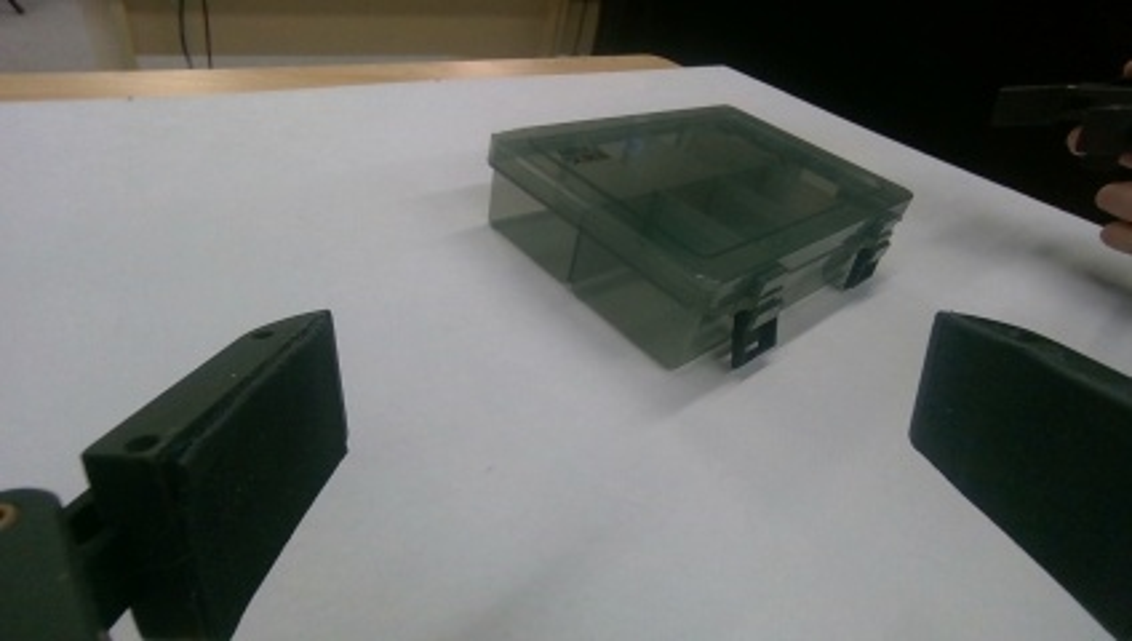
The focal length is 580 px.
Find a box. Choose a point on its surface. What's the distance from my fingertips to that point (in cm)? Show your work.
Where the fingertips would meet: pixel (615, 358), depth ≈ 11.4 cm
Box: pixel (684, 212), depth ≈ 24.8 cm
Ahead = object depth - fingertip depth = 24.8 - 11.4 = 13.4 cm
Right of the fingertips ≈ 4.1 cm
Down from the fingertips ≈ -5.4 cm
Straight-line distance = √(ahead² + right² + down²) = √(13.4² + 4.1² + (-5.4)²) = 15.0 cm
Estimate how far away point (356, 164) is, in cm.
31.5
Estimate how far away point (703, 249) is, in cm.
22.2
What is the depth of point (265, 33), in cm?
134.2
